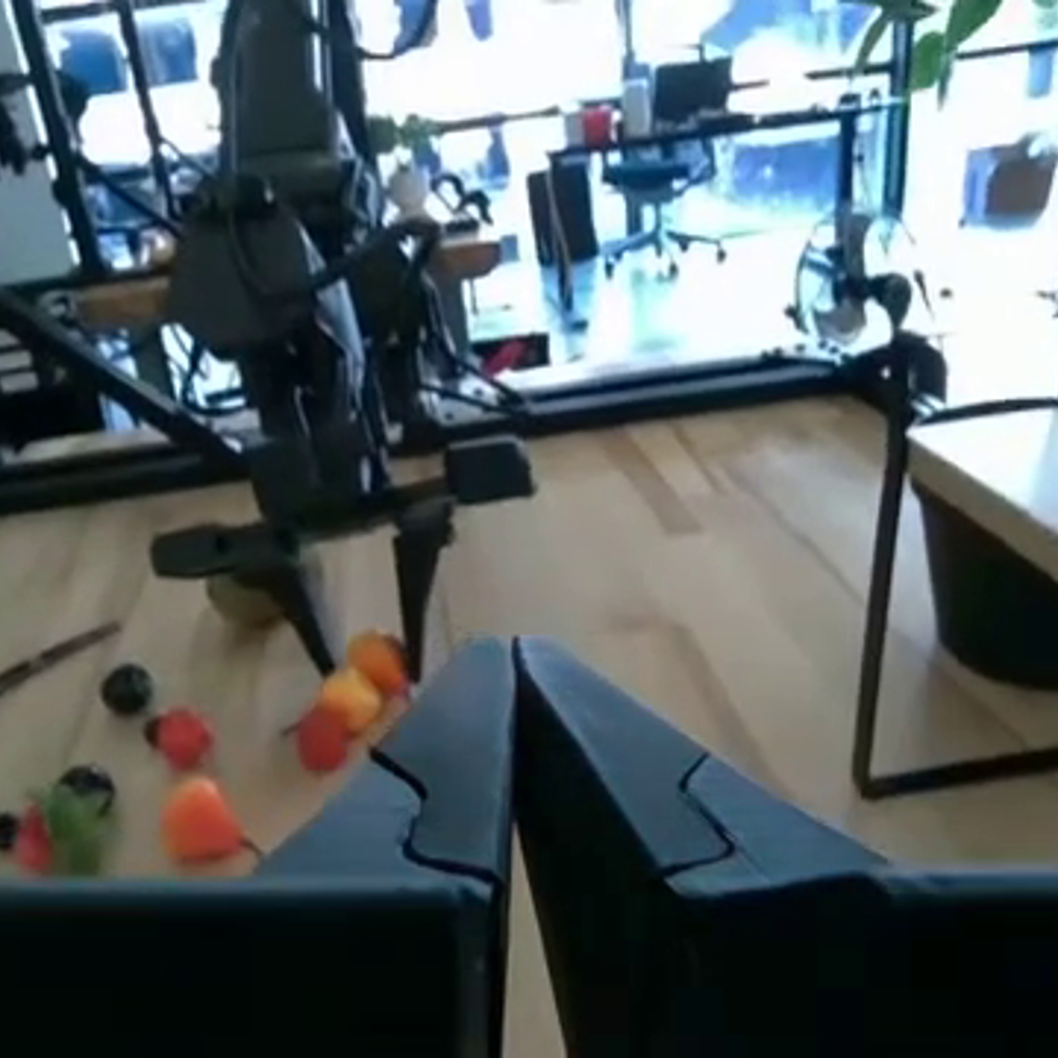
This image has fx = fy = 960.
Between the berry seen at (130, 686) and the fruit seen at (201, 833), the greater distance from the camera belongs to the berry.
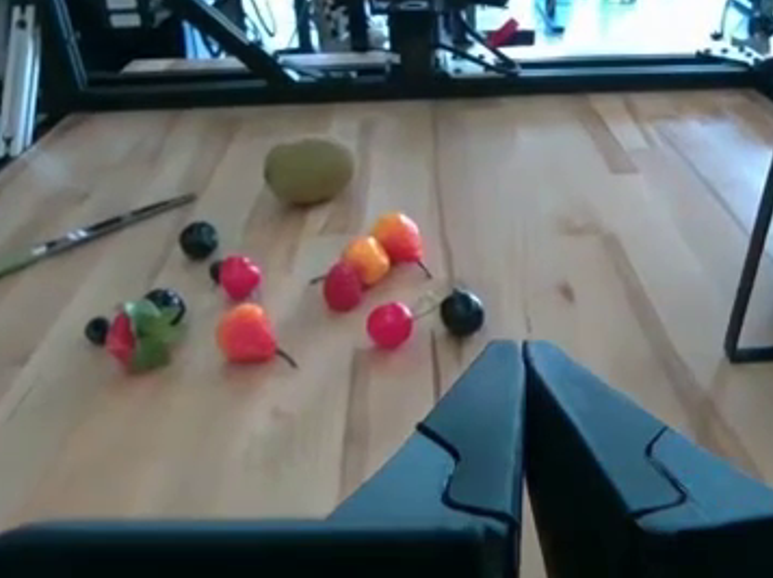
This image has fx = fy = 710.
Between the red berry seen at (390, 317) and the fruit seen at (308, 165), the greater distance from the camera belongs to the fruit.
